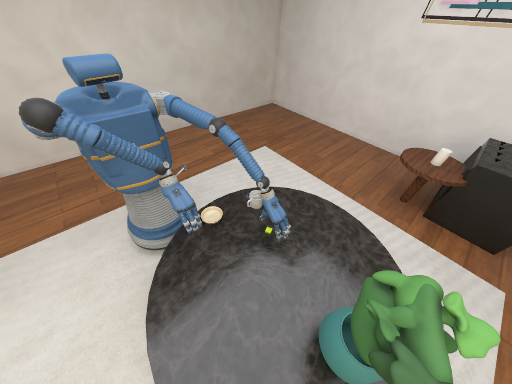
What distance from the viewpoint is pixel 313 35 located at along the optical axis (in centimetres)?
314.0

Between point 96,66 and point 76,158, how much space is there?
2421 millimetres

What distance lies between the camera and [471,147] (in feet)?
7.630

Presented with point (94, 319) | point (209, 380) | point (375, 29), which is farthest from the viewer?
point (375, 29)

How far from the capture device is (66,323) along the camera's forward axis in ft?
4.043

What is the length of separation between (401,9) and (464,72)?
3.500 feet

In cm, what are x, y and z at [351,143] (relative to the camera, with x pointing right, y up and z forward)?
(164.3, 83.4, 318.9)

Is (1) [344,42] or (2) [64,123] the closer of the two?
(2) [64,123]

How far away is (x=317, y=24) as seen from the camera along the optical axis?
302.3cm

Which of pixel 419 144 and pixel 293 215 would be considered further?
pixel 419 144

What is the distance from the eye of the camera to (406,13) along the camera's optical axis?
225.2 centimetres

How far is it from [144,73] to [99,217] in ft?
6.651

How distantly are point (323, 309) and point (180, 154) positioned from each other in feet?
8.454

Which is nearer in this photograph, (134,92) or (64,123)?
(64,123)

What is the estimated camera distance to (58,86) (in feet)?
6.967

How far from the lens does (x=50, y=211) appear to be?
1897 millimetres

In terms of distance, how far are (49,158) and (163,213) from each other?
2.240 m

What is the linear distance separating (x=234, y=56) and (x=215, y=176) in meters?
2.353

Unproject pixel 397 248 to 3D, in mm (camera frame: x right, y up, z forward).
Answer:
(1330, -531, 1743)

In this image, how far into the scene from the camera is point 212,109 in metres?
3.534

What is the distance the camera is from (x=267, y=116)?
3866mm

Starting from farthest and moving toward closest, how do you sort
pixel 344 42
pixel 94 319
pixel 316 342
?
pixel 344 42 > pixel 94 319 > pixel 316 342

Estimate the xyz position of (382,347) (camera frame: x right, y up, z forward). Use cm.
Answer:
(35.5, -43.6, 52.0)
